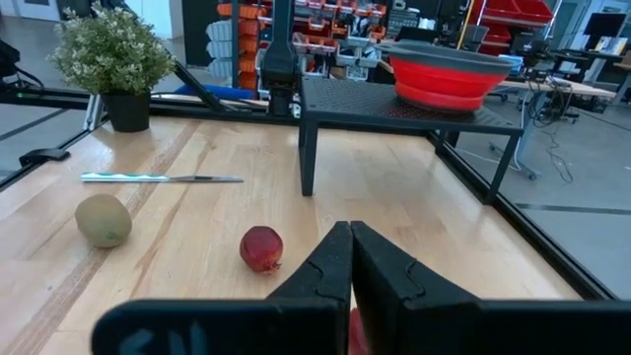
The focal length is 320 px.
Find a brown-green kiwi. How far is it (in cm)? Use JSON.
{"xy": [102, 215], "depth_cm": 33.5}
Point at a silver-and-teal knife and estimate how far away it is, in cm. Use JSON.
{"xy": [91, 177], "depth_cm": 45.9}
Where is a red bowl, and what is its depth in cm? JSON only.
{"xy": [446, 77], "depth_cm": 43.9}
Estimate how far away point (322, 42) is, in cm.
219.6
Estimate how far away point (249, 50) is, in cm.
255.4
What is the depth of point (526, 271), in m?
0.396
